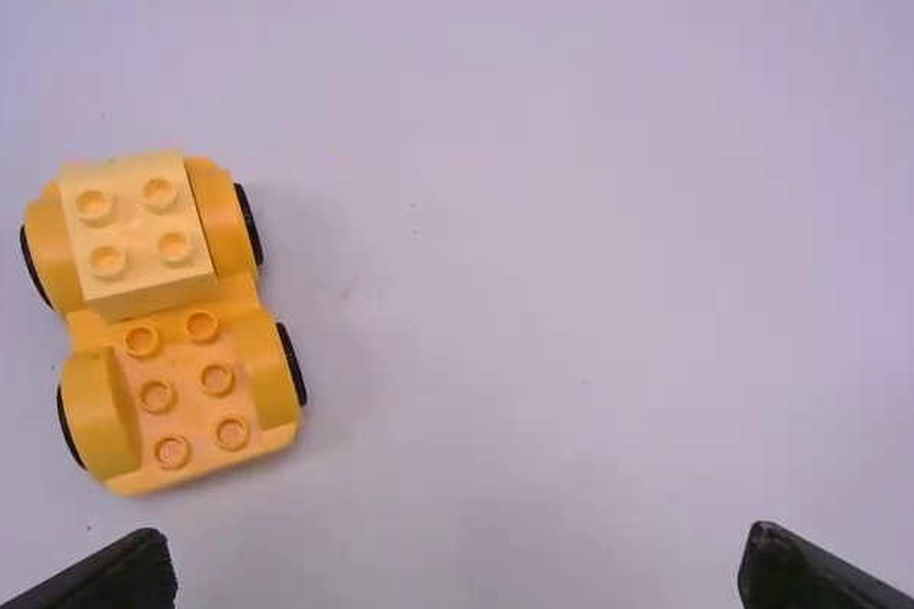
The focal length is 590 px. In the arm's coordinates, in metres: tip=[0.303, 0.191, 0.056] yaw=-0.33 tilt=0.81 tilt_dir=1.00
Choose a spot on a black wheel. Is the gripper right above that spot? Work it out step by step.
Black wheel: at (284, 335)
Where the gripper would land: (382, 552)
Offset right in the picture ≈ -0.033 m
Offset up in the picture ≈ 0.060 m
Picture right, in the arm's axes = (cos(yaw), sin(yaw)) = (cos(-0.33), sin(-0.33)) = (0.946, -0.324)
Picture up, in the arm's axes = (-sin(yaw), cos(yaw)) = (0.324, 0.946)
Move = offset right × picture right + offset up × picture up = -0.033 × (0.946, -0.324) + 0.060 × (0.324, 0.946) = (-0.012, 0.067) m
Target = tip + move = (0.303, 0.191) + (-0.012, 0.067) = (0.291, 0.258) m
Distance to move = √((-0.012)² + 0.067²) = 0.068 m
Lined up (within 0.02 m)? 0.068 ≥ 0.02, so no
